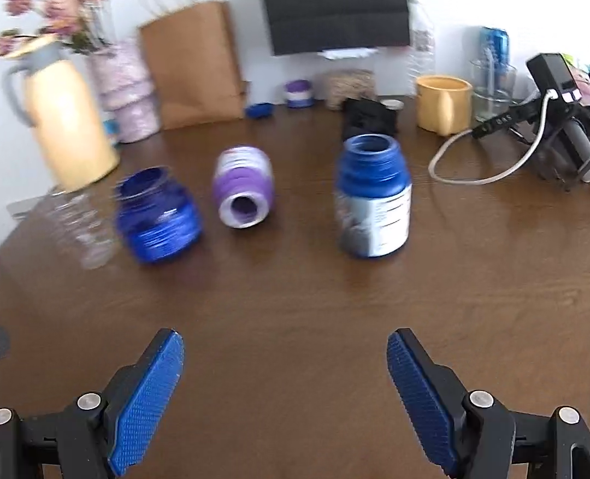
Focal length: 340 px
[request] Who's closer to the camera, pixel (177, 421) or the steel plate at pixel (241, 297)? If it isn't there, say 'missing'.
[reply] missing
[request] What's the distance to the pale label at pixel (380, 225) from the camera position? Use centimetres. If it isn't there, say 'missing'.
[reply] 27.0
